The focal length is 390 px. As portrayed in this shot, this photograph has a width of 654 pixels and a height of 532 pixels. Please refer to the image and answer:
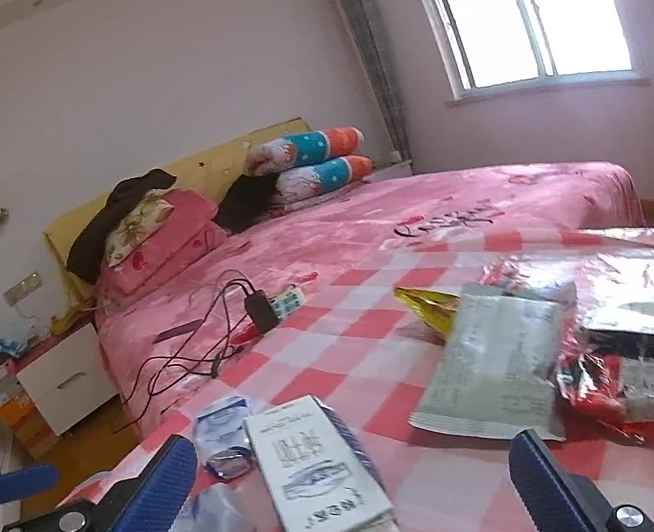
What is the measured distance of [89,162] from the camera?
194.2 centimetres

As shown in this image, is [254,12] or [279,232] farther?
[254,12]

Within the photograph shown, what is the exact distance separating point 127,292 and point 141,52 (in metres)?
1.646

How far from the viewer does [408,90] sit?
2.902m

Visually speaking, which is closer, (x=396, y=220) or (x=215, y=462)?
(x=215, y=462)

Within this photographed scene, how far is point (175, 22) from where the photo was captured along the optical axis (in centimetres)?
218.0

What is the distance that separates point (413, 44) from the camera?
267.5 centimetres

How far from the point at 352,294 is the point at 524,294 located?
25.4 centimetres

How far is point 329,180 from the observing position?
7.440 feet

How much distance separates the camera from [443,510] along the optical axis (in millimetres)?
172

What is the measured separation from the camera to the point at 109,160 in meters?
2.017

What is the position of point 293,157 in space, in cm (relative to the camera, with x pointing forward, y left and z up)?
(215.7, 19.2, 61.8)

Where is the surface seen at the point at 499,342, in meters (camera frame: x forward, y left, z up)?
(0.239, -0.115, -0.049)

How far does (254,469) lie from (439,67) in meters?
3.036

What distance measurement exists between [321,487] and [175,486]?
11.5 cm

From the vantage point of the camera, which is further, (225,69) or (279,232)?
(225,69)

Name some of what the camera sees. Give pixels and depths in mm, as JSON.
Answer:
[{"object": "grey pouch", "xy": [499, 365], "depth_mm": 221}, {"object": "carton", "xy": [319, 472], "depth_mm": 192}, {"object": "yellow bag", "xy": [426, 302], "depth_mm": 335}, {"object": "red wrapper", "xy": [624, 390], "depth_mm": 169}, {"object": "white nightstand", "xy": [63, 377], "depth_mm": 1552}]

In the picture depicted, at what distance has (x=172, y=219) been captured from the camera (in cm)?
173.9
